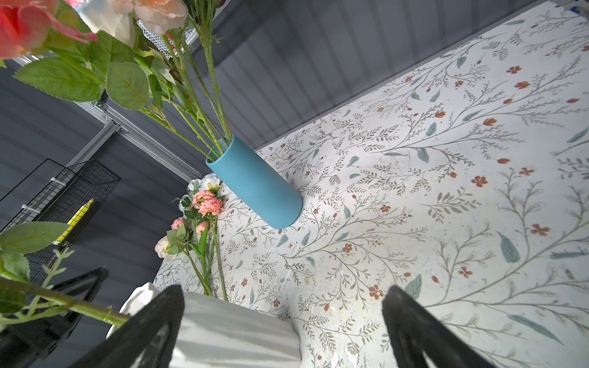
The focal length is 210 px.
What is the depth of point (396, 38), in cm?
49.0
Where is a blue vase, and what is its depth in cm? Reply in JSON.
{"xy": [240, 167], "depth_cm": 36.2}
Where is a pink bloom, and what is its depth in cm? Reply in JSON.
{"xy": [211, 206], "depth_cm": 65.6}
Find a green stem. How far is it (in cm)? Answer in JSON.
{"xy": [82, 307], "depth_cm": 15.7}
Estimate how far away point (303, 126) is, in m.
0.66
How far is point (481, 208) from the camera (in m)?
0.27
